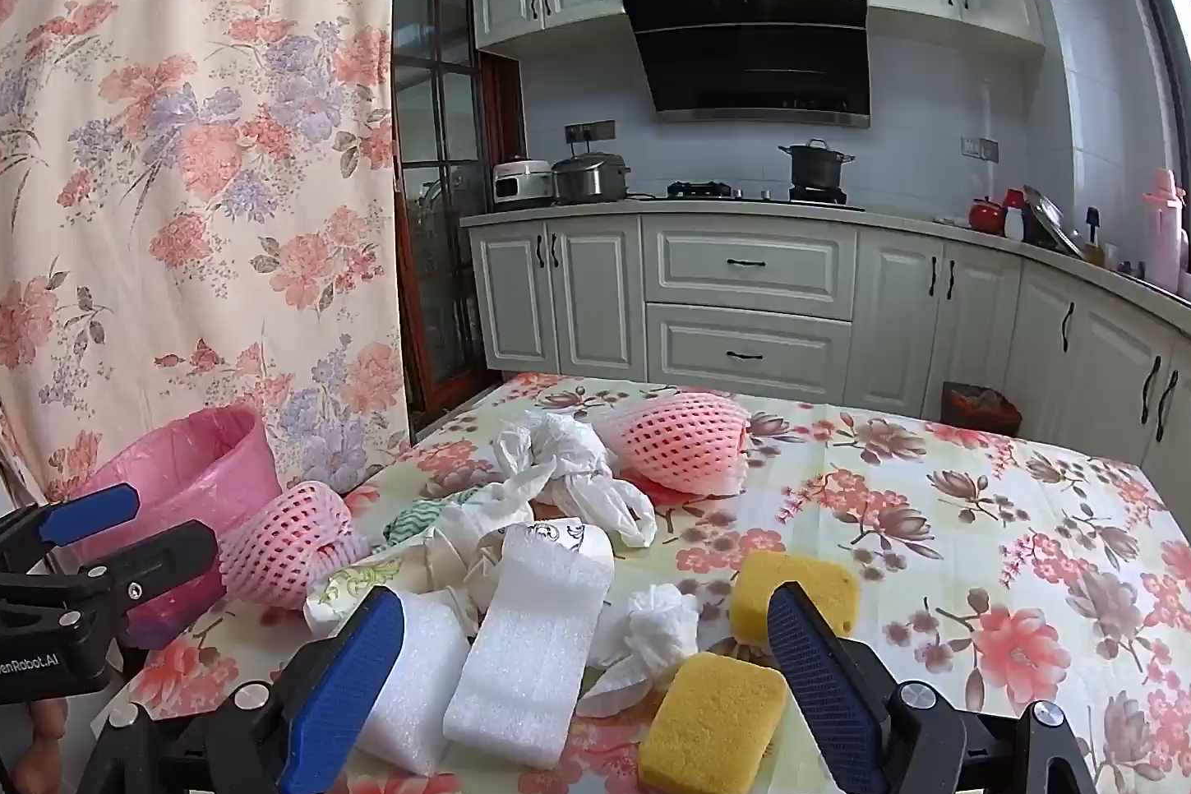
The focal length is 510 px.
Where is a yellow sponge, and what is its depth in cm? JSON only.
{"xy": [712, 731], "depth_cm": 18.0}
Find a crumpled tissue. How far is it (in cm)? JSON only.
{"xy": [658, 624], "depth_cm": 22.2}
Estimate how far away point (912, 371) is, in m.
1.43
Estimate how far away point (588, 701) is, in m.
0.22
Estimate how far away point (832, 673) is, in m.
0.08
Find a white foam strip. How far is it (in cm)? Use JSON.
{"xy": [535, 648], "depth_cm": 21.9}
